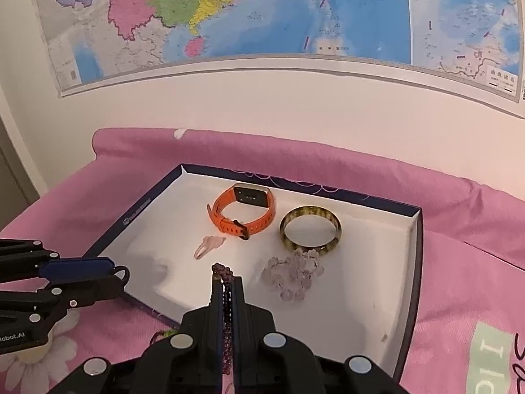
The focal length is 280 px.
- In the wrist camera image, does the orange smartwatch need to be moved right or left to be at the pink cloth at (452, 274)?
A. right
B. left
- A
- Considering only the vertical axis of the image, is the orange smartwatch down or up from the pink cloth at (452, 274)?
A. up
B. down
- A
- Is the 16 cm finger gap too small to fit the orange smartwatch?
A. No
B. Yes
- A
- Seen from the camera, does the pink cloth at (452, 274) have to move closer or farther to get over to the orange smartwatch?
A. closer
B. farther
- B
